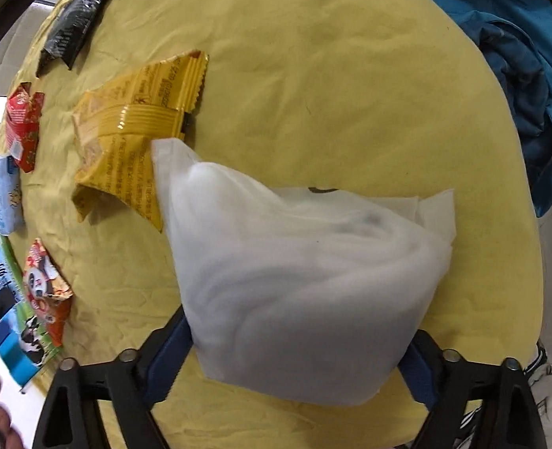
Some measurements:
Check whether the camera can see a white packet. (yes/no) Yes
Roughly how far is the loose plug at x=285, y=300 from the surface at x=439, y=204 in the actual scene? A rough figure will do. I can't answer that: there isn't a loose plug in the photo.
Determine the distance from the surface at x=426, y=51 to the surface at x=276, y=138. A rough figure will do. 9 centimetres
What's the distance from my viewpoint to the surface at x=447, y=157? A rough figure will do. 9 centimetres
